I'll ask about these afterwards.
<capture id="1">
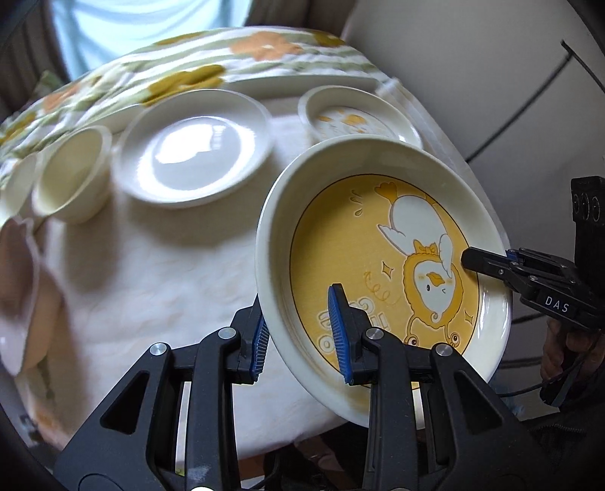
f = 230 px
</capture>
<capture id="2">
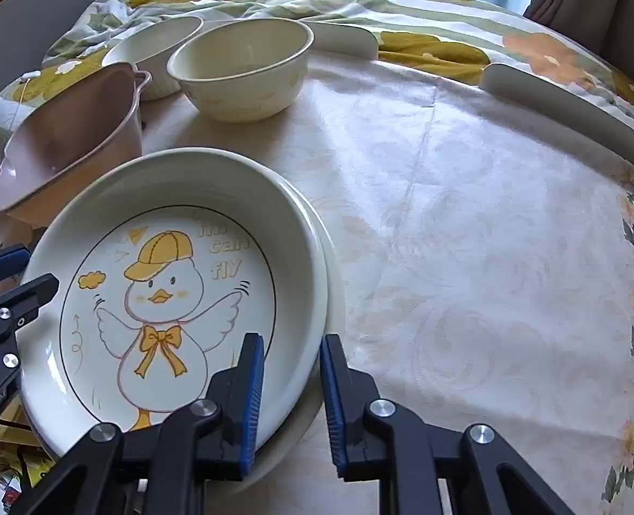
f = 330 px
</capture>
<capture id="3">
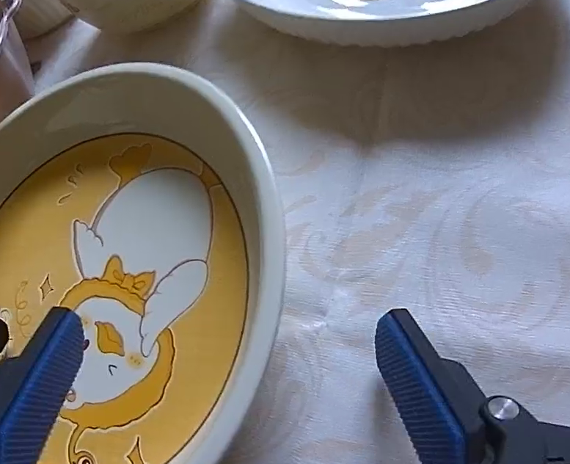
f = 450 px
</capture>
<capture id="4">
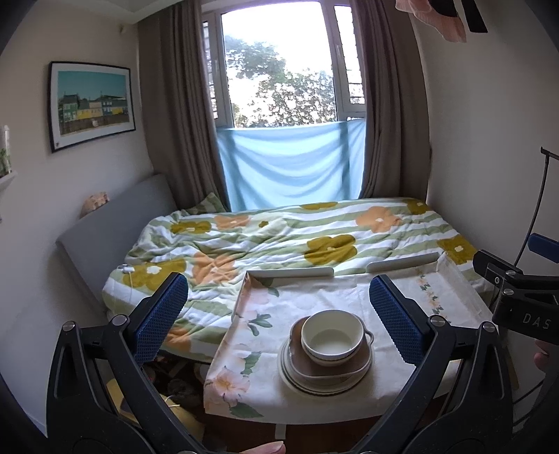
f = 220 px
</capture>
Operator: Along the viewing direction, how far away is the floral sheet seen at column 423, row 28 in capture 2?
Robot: 66.1 centimetres
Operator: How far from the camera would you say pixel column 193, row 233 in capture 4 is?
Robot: 117.2 centimetres
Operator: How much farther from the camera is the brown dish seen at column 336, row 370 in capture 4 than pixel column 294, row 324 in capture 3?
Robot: 15.6 centimetres
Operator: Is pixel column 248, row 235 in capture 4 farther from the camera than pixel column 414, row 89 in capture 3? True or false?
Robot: true
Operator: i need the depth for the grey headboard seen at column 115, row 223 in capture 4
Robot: 94.0 centimetres
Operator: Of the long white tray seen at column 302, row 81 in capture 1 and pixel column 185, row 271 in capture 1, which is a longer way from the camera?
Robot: the long white tray seen at column 302, row 81 in capture 1
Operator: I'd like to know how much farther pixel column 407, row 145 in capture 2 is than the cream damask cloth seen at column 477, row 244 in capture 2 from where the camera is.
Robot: 3.9 centimetres
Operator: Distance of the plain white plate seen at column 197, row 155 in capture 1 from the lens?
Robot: 23.9 centimetres
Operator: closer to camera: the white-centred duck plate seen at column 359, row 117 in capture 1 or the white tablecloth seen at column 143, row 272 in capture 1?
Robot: the white tablecloth
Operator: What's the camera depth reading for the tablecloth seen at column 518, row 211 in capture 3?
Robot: 13.3 centimetres
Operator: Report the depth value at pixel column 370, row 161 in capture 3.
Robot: 15.7 centimetres
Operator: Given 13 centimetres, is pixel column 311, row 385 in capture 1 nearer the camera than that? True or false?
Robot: true
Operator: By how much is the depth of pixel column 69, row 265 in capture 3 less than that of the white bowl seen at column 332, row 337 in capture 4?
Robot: 20.6 centimetres
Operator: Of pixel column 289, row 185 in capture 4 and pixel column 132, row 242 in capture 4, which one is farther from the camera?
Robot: pixel column 289, row 185 in capture 4
